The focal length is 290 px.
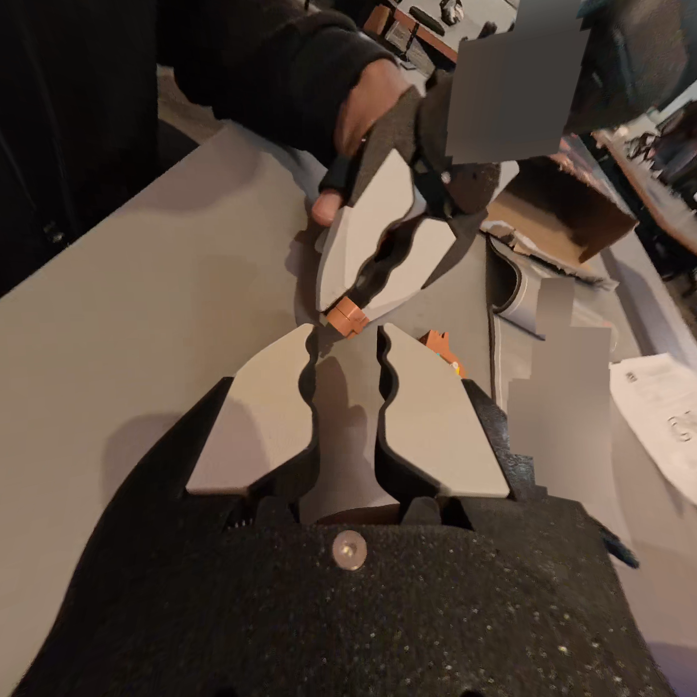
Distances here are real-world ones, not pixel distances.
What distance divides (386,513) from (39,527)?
0.150 metres

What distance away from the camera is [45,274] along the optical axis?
152 mm

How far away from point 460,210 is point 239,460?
18.5cm

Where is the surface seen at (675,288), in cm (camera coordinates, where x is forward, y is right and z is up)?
(365.2, 408.3, 75.0)

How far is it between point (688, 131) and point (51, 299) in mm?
4111

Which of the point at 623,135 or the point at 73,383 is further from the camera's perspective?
the point at 623,135

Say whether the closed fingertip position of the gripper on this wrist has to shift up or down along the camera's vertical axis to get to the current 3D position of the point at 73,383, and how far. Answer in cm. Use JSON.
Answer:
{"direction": "down", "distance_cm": 2.6}

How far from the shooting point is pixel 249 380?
9.2 centimetres

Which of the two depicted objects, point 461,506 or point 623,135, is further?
point 623,135

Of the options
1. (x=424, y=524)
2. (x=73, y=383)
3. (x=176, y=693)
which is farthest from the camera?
(x=73, y=383)

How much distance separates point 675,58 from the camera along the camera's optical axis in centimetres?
10.3

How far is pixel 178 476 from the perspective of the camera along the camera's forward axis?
64 mm

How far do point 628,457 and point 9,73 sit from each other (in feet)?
1.576

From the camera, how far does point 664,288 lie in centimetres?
57.2

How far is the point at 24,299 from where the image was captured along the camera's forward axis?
0.143 meters

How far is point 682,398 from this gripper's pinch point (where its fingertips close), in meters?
0.437

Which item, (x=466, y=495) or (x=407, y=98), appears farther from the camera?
(x=407, y=98)

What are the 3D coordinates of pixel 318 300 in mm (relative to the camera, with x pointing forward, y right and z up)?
(164, -17, 27)

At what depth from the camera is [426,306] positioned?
0.263 metres

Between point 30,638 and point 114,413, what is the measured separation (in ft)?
0.254

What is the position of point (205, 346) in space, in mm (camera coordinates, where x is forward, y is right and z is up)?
(168, -82, 1)

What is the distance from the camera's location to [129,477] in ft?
0.212

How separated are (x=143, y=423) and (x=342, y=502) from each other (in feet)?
0.352

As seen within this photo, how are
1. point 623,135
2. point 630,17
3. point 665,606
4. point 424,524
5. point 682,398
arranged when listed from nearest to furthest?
point 424,524
point 630,17
point 665,606
point 682,398
point 623,135

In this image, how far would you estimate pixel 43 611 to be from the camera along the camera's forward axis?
102 millimetres

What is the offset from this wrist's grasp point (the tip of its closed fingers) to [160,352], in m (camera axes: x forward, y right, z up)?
(0.013, -0.101, -0.012)

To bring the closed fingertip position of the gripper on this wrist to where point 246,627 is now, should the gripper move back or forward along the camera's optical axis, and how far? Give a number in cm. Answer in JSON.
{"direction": "back", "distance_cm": 10.3}
